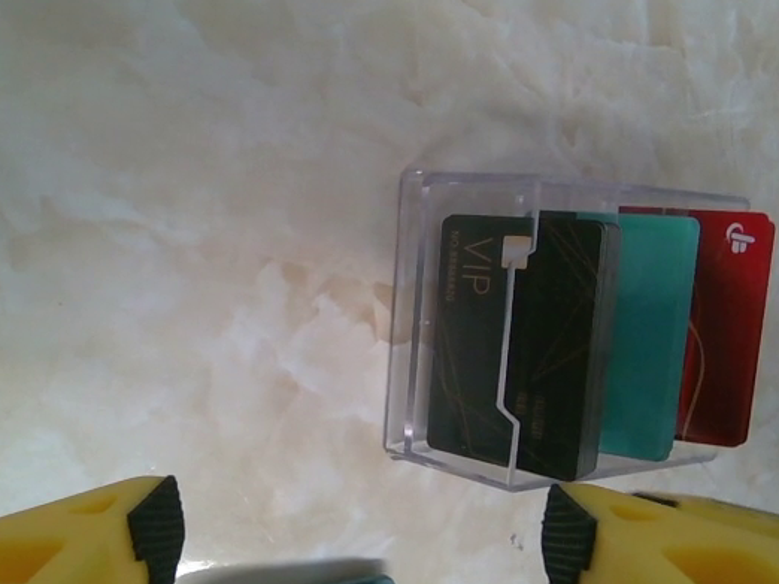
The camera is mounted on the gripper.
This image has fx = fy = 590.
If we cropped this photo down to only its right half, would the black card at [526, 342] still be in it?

Yes.

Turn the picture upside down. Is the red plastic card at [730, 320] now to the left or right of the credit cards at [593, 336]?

Left.

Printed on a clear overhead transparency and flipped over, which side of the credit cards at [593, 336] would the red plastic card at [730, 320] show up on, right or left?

Left.

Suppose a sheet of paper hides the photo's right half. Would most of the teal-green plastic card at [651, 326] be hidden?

Yes.

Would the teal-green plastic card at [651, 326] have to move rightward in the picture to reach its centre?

No.

